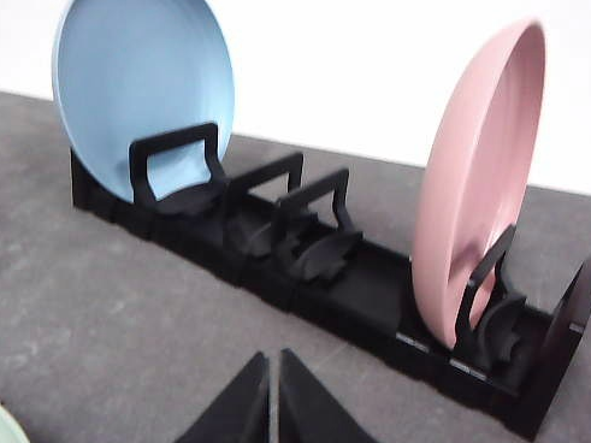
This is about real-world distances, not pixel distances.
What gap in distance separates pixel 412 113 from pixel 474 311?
39.6 centimetres

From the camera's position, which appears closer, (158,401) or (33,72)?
(158,401)

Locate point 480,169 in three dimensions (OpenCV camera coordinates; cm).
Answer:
(13.1, -3.7, 39.2)

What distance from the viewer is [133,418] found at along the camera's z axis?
28.2 centimetres

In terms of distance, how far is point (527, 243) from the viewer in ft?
1.843

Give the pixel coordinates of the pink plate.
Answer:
(474,187)

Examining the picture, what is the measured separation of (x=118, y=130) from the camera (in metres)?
0.467

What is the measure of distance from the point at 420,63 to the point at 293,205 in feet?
1.228

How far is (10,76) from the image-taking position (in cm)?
76.3

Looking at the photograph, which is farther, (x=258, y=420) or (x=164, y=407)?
(x=164, y=407)

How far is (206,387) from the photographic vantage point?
311 millimetres

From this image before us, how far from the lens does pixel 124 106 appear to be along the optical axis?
473 mm

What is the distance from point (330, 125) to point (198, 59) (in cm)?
24.7

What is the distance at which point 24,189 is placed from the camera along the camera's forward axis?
50.4cm

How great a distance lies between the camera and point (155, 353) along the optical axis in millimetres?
330

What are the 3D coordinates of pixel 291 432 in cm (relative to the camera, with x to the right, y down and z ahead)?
(-0.1, 3.8, 9.7)

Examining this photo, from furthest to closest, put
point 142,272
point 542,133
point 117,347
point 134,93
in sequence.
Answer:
point 542,133 → point 134,93 → point 142,272 → point 117,347

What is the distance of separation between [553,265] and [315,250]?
249 millimetres
